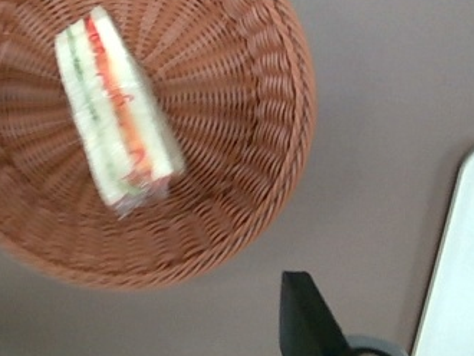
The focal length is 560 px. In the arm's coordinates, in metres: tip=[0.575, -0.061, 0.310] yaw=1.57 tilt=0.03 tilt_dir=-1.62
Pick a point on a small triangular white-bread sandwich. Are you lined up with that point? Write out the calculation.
Small triangular white-bread sandwich: at (115, 114)
Spot straight below the gripper: (149, 133)
Gap right in the picture ≈ -0.023 m
Gap up in the picture ≈ 0.010 m
Picture right, in the arm's axes = (cos(yaw), sin(yaw)) = (cos(1.57), sin(1.57)) = (0.001, 1.000)
Picture up, in the arm's axes = (-sin(yaw), cos(yaw)) = (-1.000, 0.001)
Move = gap right × picture right + gap up × picture up = -0.023 × (0.001, 1.000) + 0.010 × (-1.000, 0.001) = (-0.010, -0.023) m
Target = tip + move = (0.575, -0.061) + (-0.010, -0.023) = (0.565, -0.084) m
Length of the move = √((-0.010)² + (-0.023)²) = 0.025 m
Lined up (within 0.02 m)? 0.025 ≥ 0.02, so no
